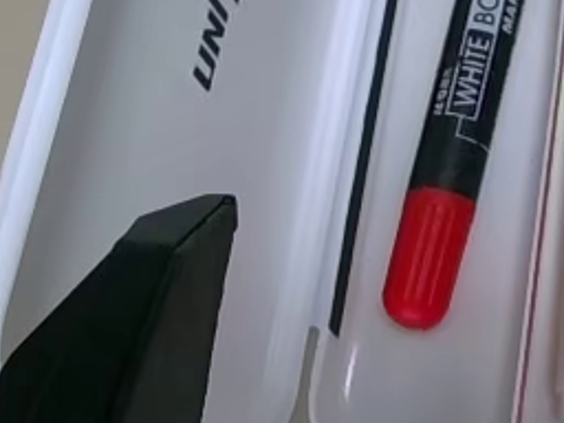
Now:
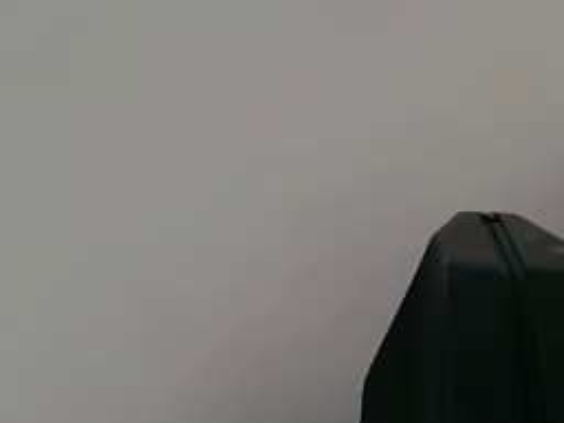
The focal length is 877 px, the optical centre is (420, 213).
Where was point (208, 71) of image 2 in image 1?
out of view
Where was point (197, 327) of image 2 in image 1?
out of view
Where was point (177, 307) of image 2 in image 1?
out of view
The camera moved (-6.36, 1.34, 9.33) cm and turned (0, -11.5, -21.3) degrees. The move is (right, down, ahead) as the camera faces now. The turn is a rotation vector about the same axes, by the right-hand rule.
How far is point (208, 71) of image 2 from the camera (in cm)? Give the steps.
In image 1: out of view, so can't triangulate
Depth ≈ 18.0 cm
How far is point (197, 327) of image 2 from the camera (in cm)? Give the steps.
In image 1: out of view, so can't triangulate
Depth ≈ 15.7 cm
